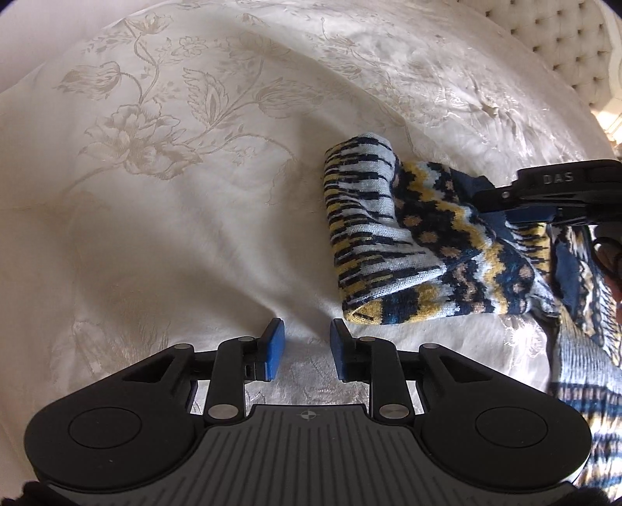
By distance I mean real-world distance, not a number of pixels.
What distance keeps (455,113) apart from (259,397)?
1.190 ft

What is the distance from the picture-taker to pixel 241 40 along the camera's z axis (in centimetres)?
22.2

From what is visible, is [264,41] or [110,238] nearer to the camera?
[110,238]

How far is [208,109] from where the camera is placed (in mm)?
180

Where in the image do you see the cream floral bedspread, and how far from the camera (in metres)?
(156, 195), 0.145 metres

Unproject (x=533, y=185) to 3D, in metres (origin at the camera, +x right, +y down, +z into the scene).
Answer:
(0.163, -0.053, 0.157)

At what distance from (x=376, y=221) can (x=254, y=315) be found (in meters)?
0.084

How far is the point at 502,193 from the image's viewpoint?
6.95 inches

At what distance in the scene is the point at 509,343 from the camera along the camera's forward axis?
0.168 metres

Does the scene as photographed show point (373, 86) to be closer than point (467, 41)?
Yes

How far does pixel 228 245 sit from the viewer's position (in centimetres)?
14.9

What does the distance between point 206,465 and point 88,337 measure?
0.328 ft

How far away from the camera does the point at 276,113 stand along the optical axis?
0.640 ft

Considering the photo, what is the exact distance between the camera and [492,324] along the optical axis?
17.0 cm

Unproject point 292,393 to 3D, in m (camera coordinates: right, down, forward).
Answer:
(-0.008, 0.063, 0.126)

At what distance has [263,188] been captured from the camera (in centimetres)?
16.9

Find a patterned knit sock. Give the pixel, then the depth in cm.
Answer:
[408, 234], 17.0 cm

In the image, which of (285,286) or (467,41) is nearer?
(285,286)

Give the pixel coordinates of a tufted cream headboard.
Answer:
(572,47)

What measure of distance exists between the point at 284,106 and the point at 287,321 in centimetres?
16.0
